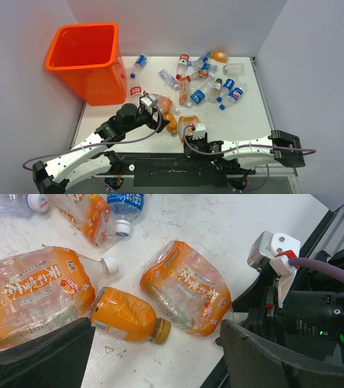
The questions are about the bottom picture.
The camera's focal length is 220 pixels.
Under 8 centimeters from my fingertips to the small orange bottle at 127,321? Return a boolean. False
